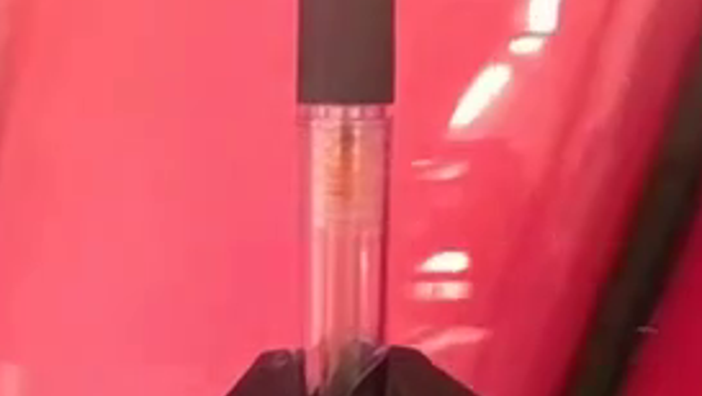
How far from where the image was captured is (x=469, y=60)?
13.6 centimetres

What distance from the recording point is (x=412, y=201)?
0.139m

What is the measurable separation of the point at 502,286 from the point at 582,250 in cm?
1.4

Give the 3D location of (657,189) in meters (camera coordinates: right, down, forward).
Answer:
(0.046, -0.001, 0.132)

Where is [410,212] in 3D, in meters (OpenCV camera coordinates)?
(0.009, 0.003, 0.139)

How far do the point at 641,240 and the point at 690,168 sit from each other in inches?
0.50

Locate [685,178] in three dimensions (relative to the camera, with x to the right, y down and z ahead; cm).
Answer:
(5.0, -0.3, 13.0)

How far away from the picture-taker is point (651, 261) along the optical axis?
0.132m

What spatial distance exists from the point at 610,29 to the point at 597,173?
0.87 inches

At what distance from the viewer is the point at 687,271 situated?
132 millimetres

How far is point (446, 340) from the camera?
140 mm

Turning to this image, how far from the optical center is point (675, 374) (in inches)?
5.16

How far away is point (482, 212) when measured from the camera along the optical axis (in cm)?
13.8

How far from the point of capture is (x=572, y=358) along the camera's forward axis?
5.41 inches

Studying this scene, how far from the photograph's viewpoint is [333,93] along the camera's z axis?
91 mm

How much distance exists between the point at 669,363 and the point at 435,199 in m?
0.044
